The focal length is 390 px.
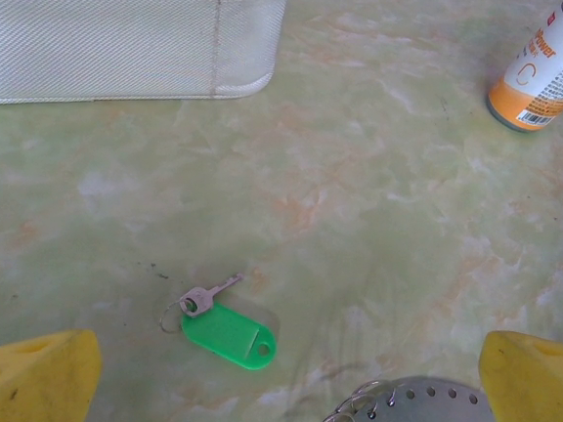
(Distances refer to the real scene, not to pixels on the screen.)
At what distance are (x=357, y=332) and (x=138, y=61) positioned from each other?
198 millimetres

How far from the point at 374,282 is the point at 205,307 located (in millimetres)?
95

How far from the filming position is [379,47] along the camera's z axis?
13.15 inches

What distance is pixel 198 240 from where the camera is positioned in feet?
0.698

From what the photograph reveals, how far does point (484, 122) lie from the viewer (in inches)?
12.14

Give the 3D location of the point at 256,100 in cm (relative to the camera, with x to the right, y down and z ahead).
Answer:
(-1.8, -7.9, 27.4)

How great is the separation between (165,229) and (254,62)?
12.3 centimetres

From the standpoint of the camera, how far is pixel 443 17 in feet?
1.246

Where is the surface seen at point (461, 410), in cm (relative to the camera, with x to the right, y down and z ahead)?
(8.9, 9.9, 18.8)

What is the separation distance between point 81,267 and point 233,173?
0.099 metres

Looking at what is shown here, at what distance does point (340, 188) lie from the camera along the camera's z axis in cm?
24.8

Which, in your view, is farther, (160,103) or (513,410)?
(160,103)

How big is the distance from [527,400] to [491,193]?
0.222m

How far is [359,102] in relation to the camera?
293mm

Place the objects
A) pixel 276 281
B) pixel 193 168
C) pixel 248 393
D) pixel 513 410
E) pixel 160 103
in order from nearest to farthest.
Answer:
pixel 513 410 → pixel 248 393 → pixel 276 281 → pixel 193 168 → pixel 160 103

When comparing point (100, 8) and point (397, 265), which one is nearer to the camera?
point (100, 8)

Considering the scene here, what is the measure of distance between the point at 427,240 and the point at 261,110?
142 mm

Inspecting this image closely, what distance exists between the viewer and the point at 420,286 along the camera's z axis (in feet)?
0.731

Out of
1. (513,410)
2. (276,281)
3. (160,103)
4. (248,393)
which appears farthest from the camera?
(160,103)

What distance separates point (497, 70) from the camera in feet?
1.145

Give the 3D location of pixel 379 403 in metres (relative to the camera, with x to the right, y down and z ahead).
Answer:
(0.047, 0.092, 0.183)

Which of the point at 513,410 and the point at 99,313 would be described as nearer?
the point at 513,410

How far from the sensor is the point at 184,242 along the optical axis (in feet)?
0.691
